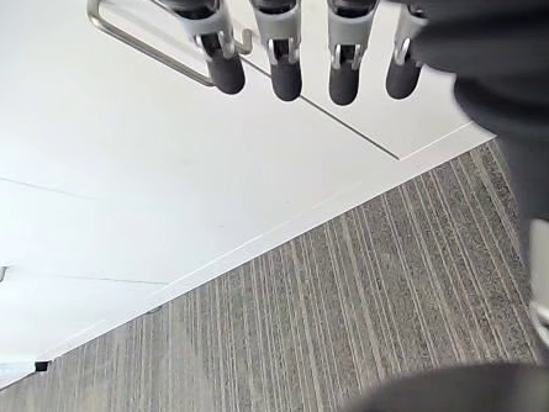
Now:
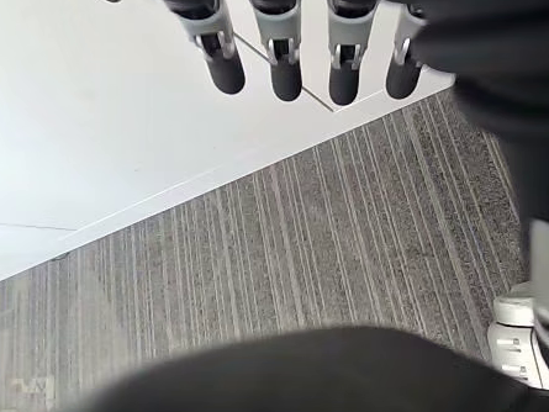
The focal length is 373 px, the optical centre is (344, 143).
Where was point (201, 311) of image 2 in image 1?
[281, 363]
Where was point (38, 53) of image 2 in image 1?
[151, 131]
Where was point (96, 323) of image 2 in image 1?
[186, 375]
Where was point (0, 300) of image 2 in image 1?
[101, 352]
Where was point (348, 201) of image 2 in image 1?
[421, 247]
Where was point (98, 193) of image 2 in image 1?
[188, 247]
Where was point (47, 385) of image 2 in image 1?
out of view
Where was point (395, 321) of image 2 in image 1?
hidden
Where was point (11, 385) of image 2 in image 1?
out of view
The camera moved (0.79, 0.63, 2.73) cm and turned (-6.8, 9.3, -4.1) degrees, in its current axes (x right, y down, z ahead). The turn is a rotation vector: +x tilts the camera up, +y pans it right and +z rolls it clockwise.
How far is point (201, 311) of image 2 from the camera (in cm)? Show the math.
Match in image 1: (281, 363)
Lens distortion: small
With the camera's turn undone = (281, 363) rotated by (6.8, -9.3, 4.1) degrees = (208, 308)
Parallax in x = 208 - 201 = 7 px, too small to triangulate
Depth by eye ~ 81.0 cm
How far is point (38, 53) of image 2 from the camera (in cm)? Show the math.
Match in image 1: (151, 131)
Lens distortion: small
With the camera's turn undone = (151, 131) rotated by (6.8, -9.3, 4.1) degrees = (66, 65)
Parallax in x = 66 - 38 = 28 px
Pixels from centre = 66 - 344 = -278 px
Depth = (focal length * move right - pixels from centre * move ahead) / parallax = (373 * 0.79 - (-278) * 2.73) / 28 = (294.67 - (-758.94)) / 28 = 1053.61 / 28 = 37.6 cm
